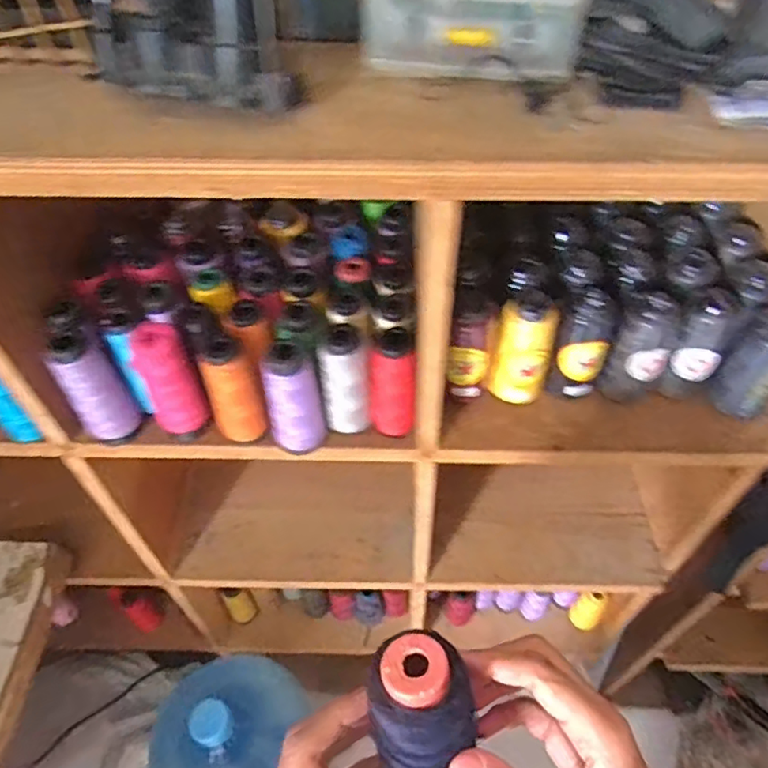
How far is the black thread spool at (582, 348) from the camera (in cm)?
54.8
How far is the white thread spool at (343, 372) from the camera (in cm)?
53.0
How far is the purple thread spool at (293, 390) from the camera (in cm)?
51.2
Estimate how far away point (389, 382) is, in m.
0.502
